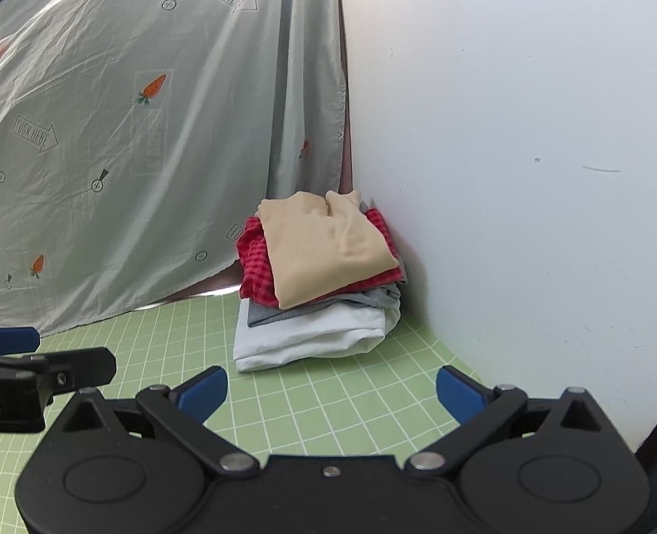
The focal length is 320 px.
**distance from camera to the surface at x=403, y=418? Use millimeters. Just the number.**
335

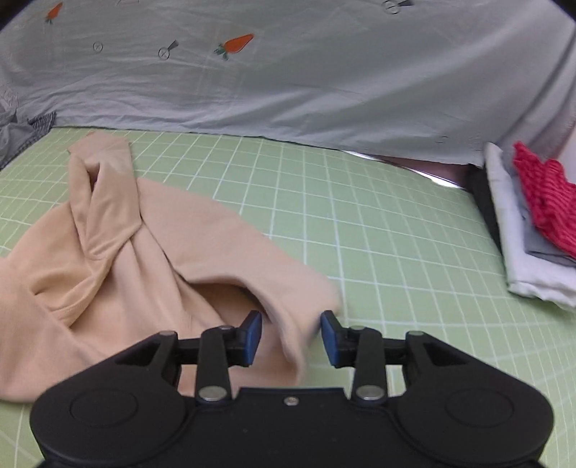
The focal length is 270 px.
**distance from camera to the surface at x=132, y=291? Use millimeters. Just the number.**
169

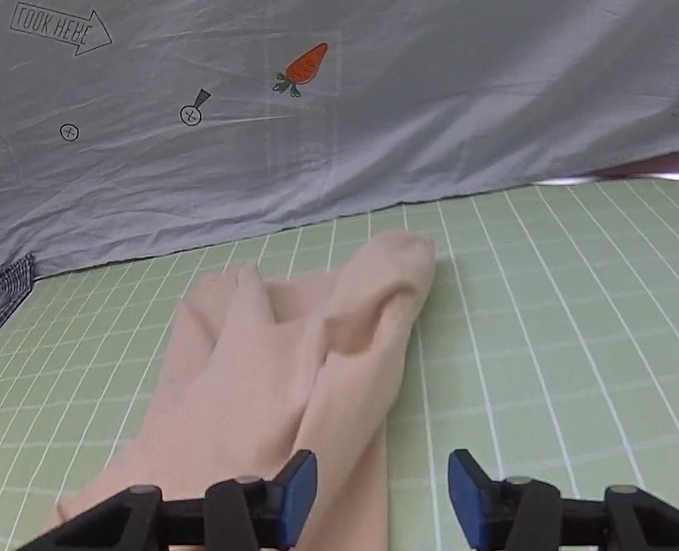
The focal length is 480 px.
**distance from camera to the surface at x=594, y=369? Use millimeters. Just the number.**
279

